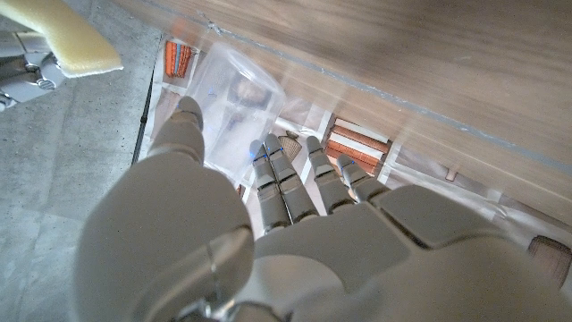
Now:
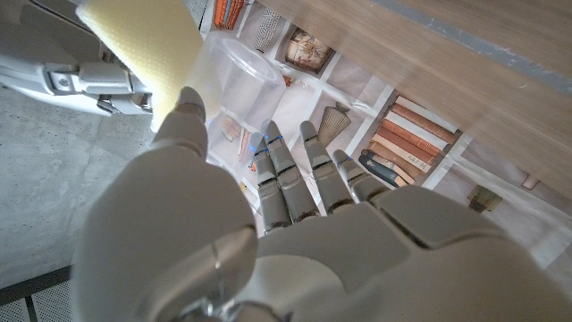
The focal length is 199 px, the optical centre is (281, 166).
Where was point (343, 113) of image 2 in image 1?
[294, 139]
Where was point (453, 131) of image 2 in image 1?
[385, 141]
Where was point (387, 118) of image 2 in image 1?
[331, 139]
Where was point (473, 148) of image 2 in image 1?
[403, 154]
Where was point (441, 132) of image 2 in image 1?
[376, 144]
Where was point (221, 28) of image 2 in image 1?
[173, 77]
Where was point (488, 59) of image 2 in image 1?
[370, 93]
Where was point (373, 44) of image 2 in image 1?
[298, 82]
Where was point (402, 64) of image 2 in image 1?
[325, 96]
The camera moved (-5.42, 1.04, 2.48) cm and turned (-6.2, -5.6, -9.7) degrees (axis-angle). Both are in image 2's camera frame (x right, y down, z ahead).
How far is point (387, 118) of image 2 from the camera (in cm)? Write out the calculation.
Same point in image 1: (331, 139)
Lens distortion: small
With the camera's turn undone = (331, 139) rotated by (6.2, 5.6, 9.7) degrees = (359, 127)
Shift in x = 359 − 387 = -28 px
Pixels from centre = 359 − 281 = 78 px
Depth = (focal length × move right − pixels from centre × move ahead) / shift = (199 × (-5.42) − 78 × 2.48) / (-28) = (-1078.58 − 193.44) / (-28) = -1272.02 / (-28) = 45.4 cm
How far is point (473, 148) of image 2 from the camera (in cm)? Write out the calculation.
Same point in image 1: (403, 154)
Lens distortion: small
With the camera's turn undone = (403, 154) rotated by (6.2, 5.6, 9.7) degrees = (435, 155)
Shift in x = 435 − 473 = -38 px
Pixels from centre = 435 − 281 = 154 px
Depth = (focal length × move right − pixels from centre × move ahead) / shift = (199 × (-5.42) − 154 × 2.48) / (-38) = (-1078.58 − 381.92) / (-38) = -1460.5 / (-38) = 38.4 cm
